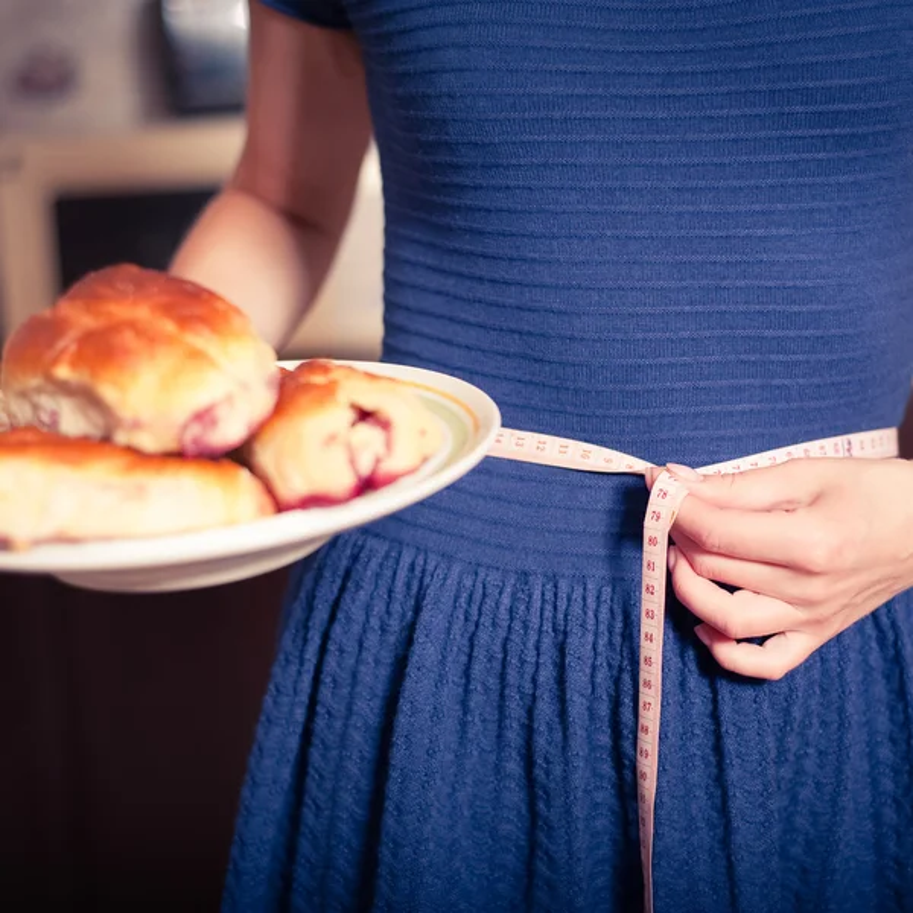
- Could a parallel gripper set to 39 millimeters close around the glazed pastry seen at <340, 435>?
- Nope.
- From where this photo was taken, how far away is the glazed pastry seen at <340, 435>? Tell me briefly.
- Approximately 594 millimeters.
